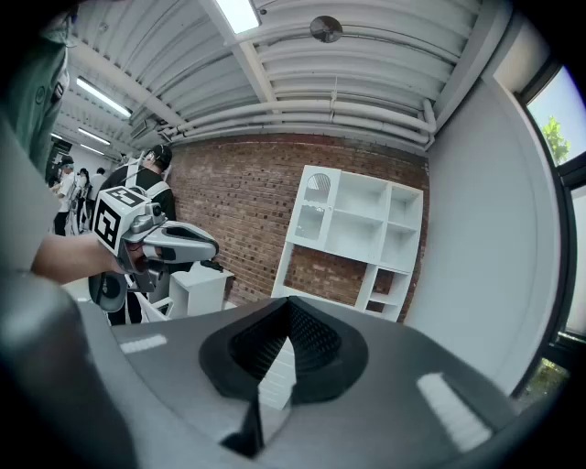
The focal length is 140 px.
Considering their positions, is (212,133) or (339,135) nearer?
(339,135)

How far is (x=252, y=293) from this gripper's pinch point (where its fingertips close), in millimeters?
1552

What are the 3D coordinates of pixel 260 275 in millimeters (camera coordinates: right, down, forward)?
(-334, 478, 1449)

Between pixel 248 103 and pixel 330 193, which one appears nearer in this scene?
pixel 330 193

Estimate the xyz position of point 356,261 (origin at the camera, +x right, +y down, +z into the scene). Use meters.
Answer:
(0.615, 0.286, 1.225)

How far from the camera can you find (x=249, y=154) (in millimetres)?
1643

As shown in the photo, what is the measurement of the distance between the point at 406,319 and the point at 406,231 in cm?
91.1

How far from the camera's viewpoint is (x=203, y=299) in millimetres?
1095

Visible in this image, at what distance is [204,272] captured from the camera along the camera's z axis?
125.5cm

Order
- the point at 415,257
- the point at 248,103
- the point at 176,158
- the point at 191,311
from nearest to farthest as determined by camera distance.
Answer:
the point at 415,257 < the point at 191,311 < the point at 248,103 < the point at 176,158

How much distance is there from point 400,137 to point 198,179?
105.74 inches

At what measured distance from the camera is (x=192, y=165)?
75.93 inches

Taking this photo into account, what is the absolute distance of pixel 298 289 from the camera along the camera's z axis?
1.333 m

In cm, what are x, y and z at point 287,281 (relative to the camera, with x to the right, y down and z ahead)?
(-4.4, 51.6, 137.0)

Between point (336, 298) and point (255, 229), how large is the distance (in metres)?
1.098

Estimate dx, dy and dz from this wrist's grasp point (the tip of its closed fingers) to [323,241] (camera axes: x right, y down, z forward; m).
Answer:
(0.243, 0.022, 0.892)

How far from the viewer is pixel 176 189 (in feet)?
6.506

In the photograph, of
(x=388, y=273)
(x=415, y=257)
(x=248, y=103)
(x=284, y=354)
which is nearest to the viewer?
(x=284, y=354)

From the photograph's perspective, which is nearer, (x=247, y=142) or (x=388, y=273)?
(x=388, y=273)

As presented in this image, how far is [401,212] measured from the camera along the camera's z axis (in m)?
1.096

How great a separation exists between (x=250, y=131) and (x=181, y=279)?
1964 millimetres

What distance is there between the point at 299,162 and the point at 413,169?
1.275m

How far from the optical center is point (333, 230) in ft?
4.069

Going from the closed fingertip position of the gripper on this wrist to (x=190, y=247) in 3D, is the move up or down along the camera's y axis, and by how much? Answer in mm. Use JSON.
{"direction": "up", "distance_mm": 30}

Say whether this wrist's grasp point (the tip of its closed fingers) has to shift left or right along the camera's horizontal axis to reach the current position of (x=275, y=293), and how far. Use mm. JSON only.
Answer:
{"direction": "left", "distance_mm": 129}

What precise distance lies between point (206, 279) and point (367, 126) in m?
2.100

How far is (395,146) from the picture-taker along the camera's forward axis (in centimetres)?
121.6
